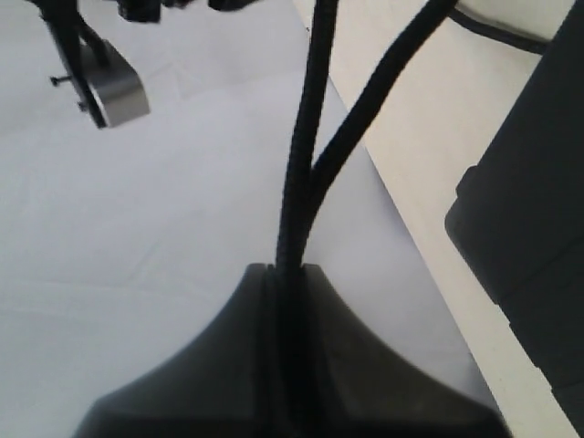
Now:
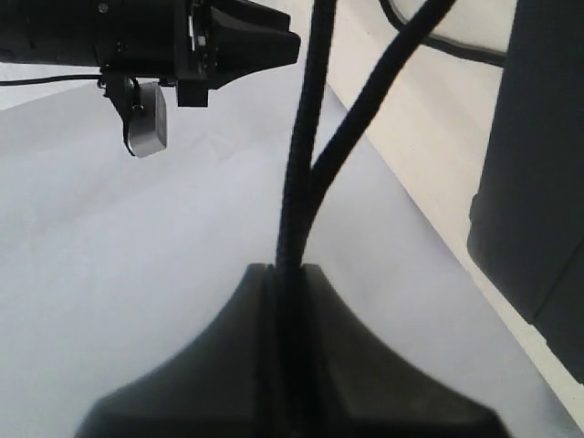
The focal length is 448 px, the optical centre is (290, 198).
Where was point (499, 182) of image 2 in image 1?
[511, 159]
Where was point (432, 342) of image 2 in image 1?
[375, 311]
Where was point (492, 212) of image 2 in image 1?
[490, 190]
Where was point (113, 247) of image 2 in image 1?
[51, 171]
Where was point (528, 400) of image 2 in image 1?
[456, 374]
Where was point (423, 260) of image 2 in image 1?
[379, 231]
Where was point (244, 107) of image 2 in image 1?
[217, 43]
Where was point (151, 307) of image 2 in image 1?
[89, 241]
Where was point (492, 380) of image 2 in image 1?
[426, 352]
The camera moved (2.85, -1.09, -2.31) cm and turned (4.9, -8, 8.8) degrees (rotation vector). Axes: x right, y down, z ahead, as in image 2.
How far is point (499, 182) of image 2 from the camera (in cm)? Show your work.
Match in image 1: (511, 159)
Lens distortion: small
Corrected for the turn = (511, 159) rotated by (-4.9, 8, -8.8) degrees = (586, 155)
Parallax in x = 586 - 499 = 87 px
Pixels from centre = 586 - 290 = 296 px
Depth = (focal length × move right - pixels from centre × move ahead) / parallax = (448 × 2.85 - 296 × (-2.31)) / 87 = (1276.8 - (-683.76)) / 87 = 1960.56 / 87 = 22.5 cm
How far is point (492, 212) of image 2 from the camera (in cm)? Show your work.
Match in image 1: (490, 190)
Lens distortion: small
Corrected for the turn = (490, 190) rotated by (-4.9, 8, -8.8) degrees = (569, 191)
Parallax in x = 569 - 492 = 77 px
Pixels from centre = 569 - 290 = 279 px
Depth = (focal length × move right - pixels from centre × move ahead) / parallax = (448 × 2.85 - 279 × (-2.31)) / 77 = (1276.8 - (-644.49)) / 77 = 1921.29 / 77 = 25.0 cm
